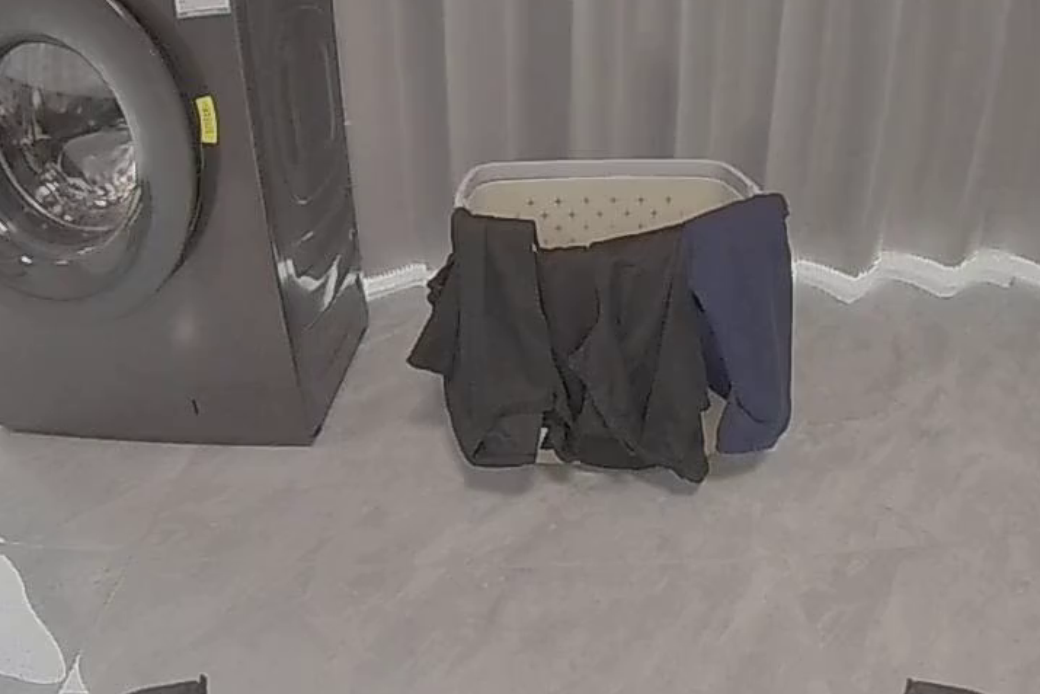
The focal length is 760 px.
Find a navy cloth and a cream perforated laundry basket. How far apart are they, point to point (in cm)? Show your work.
Navy cloth: at (742, 277), depth ≈ 81.9 cm
Cream perforated laundry basket: at (586, 198), depth ≈ 108.0 cm
Offset in the image plane ≈ 19.8 cm
Depth offset = 108.0 - 81.9 = 26.1 cm
Total distance = √(offset in the image plane² + depth offset²) = √(19.8² + 26.1²) = 32.8 cm
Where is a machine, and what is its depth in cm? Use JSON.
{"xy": [92, 21], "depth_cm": 76.8}
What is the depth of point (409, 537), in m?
0.894
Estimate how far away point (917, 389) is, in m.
1.140
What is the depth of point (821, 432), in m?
1.054
